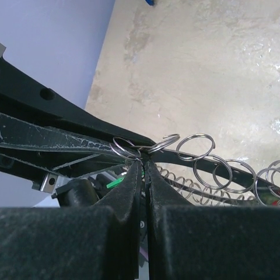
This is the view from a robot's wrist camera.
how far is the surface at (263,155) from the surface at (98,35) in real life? 22.0 inches
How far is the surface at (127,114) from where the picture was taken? 22.0 inches
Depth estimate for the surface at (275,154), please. 12.9 inches
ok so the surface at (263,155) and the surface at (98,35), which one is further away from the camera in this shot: the surface at (98,35)
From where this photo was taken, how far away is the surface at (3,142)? 5.3 inches
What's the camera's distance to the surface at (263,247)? 1.2 inches
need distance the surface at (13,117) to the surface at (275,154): 13.2 inches
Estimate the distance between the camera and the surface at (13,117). 5.5 inches
